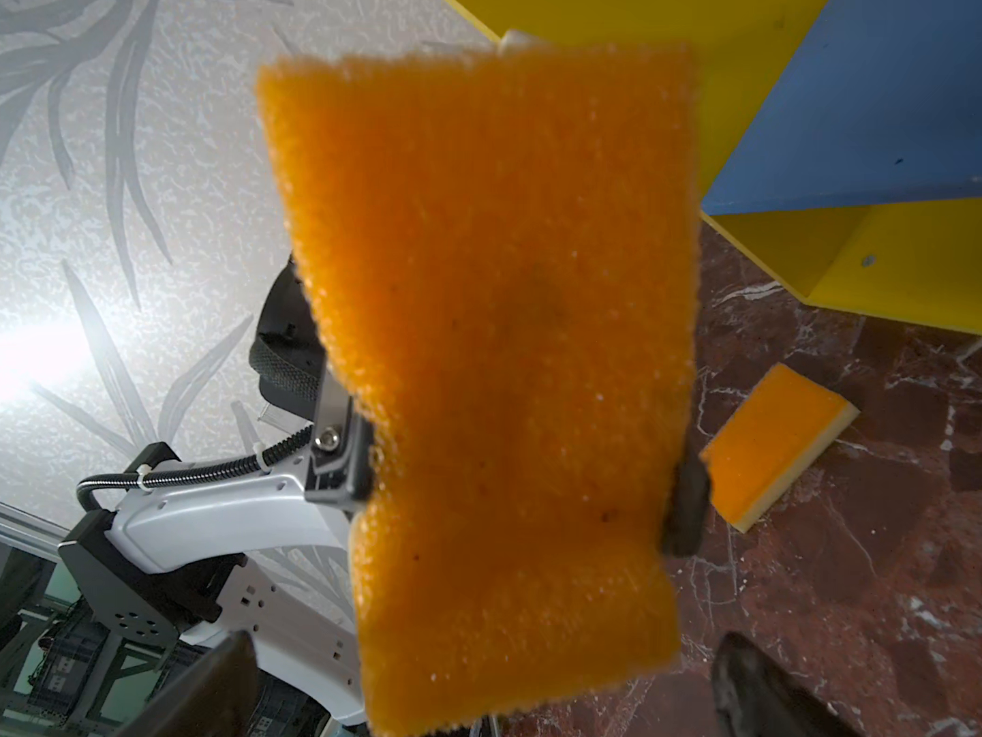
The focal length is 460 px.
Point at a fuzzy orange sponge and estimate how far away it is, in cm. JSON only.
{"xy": [488, 185], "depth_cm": 6.8}
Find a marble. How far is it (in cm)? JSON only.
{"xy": [938, 579], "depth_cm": 24.8}
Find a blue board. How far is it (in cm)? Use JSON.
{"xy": [956, 85], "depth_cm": 21.0}
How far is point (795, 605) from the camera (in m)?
0.304
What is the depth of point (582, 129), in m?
0.069
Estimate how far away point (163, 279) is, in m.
0.647
